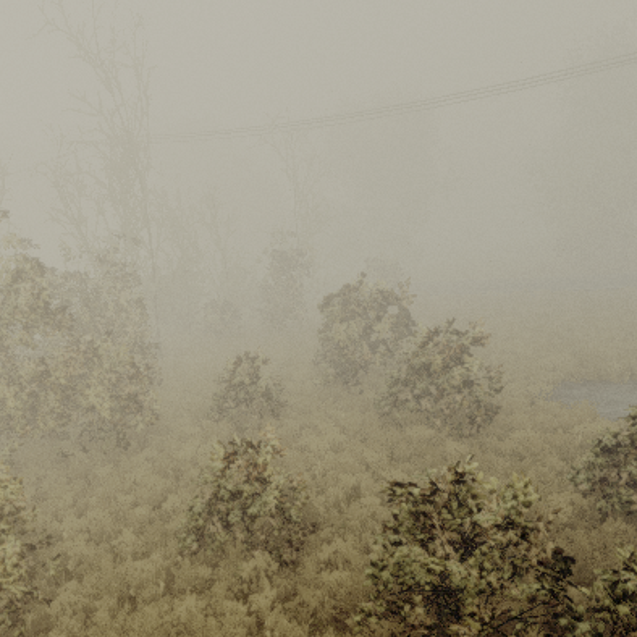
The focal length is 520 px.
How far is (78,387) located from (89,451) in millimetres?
1713

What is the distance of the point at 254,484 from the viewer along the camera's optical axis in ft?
26.5

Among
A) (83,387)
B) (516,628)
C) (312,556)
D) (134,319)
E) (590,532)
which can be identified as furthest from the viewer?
(134,319)

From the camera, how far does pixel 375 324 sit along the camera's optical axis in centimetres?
1709

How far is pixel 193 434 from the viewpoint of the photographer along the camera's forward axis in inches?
537

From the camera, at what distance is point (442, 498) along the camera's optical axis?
20.6 ft

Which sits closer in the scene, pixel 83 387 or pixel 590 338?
pixel 83 387

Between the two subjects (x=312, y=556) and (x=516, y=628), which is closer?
(x=516, y=628)

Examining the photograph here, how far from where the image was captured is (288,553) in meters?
8.04

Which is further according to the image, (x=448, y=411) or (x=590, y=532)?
(x=448, y=411)

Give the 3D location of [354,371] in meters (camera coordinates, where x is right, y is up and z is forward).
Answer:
(1.04, -1.68, 16.08)

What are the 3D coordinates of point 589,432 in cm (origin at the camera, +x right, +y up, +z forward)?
(613, -272, 1276)

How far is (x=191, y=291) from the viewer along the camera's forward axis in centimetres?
2802

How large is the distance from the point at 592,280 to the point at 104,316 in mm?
32413

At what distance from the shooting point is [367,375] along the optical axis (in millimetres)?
17341

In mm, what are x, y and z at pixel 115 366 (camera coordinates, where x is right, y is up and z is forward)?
(-5193, -1230, 12559)

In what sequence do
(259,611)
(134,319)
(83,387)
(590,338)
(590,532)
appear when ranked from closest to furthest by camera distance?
(259,611) → (590,532) → (83,387) → (134,319) → (590,338)

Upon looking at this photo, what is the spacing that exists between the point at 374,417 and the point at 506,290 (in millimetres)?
25704

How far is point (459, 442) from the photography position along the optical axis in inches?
480
